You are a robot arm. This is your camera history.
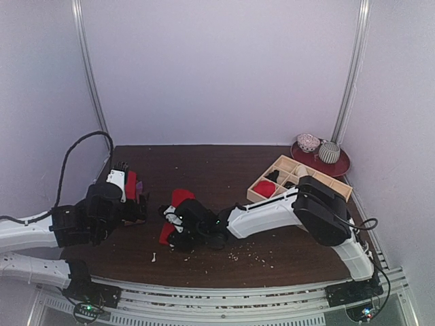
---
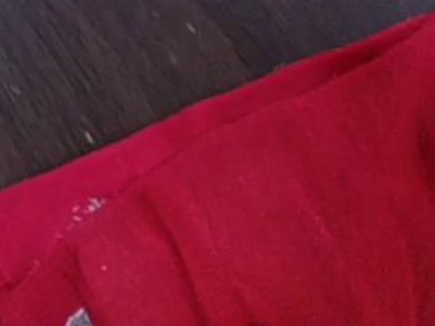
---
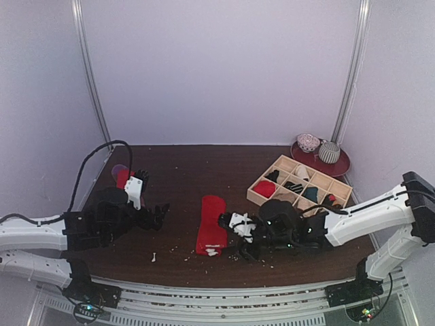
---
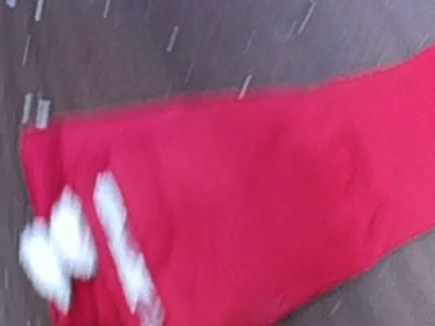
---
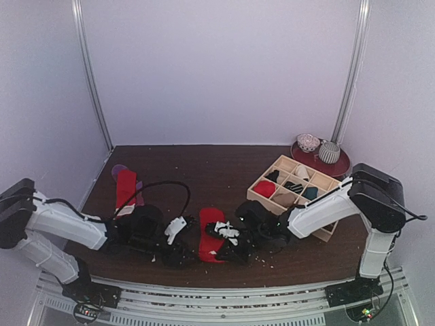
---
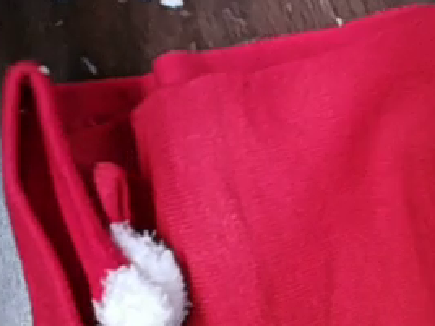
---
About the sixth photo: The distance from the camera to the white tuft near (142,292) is 3.3 in.
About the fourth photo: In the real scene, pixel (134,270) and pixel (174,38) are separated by 4.3 in, point to point.
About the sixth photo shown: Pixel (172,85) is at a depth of 4.2 in.
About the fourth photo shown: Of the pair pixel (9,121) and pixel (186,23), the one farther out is pixel (186,23).
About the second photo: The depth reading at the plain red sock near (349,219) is 4.1 in.
